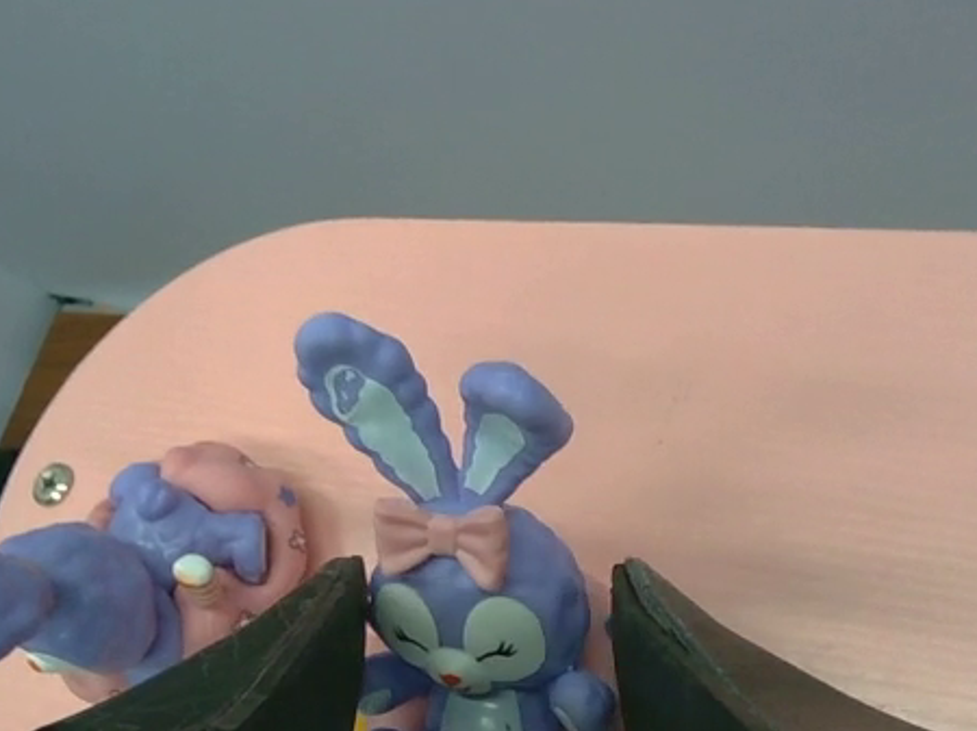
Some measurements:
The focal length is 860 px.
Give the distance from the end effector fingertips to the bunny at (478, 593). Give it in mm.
Looks like 22 millimetres.
